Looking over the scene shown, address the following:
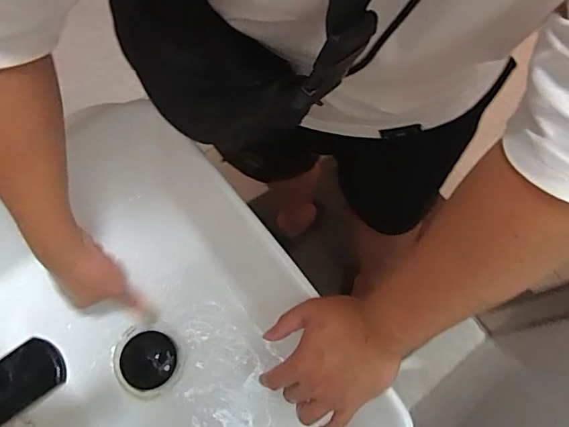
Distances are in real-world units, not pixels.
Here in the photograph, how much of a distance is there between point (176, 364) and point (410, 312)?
29.4 centimetres

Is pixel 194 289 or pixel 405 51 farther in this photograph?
pixel 194 289

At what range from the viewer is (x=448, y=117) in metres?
0.539

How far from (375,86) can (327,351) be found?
0.243 m

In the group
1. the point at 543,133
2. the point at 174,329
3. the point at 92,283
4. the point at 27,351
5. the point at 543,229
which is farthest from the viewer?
the point at 174,329

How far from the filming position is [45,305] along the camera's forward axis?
0.542 meters

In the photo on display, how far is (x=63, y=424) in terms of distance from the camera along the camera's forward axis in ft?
1.607

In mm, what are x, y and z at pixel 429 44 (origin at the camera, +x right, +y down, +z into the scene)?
(102, -118, 324)

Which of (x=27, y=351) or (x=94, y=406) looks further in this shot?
(x=94, y=406)

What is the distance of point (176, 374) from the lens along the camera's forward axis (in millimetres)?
526

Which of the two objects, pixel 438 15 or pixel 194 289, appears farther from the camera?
pixel 194 289

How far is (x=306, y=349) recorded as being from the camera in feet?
1.368

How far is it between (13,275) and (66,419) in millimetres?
173

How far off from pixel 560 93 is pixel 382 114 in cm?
28.8

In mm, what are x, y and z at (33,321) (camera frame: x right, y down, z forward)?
(-289, 125, 532)

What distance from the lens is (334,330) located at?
40.9 cm

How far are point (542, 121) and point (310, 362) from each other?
0.895 feet

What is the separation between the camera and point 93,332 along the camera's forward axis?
0.542 meters

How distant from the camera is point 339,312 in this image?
1.349 feet

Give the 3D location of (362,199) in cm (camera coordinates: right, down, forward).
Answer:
(13.3, -2.3, 79.0)

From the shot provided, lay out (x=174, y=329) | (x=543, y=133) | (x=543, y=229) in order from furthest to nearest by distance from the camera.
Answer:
(x=174, y=329) → (x=543, y=229) → (x=543, y=133)

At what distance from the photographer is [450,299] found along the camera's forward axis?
1.102ft

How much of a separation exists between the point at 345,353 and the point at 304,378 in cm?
4.5
